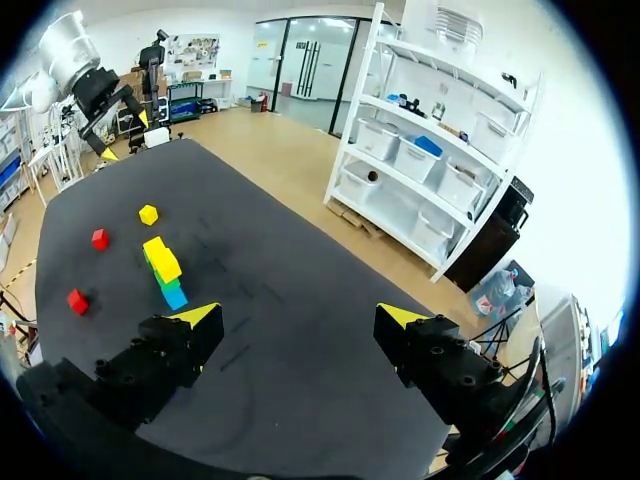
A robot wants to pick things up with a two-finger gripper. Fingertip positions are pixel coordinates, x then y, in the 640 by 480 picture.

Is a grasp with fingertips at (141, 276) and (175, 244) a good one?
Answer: Yes

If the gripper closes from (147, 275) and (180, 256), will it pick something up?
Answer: Yes

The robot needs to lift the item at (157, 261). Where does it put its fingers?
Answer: [[147, 273], [179, 256]]

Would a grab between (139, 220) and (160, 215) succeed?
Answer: Yes

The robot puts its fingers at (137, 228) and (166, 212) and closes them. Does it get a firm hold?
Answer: Yes

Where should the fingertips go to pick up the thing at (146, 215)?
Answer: [[138, 223], [161, 213]]

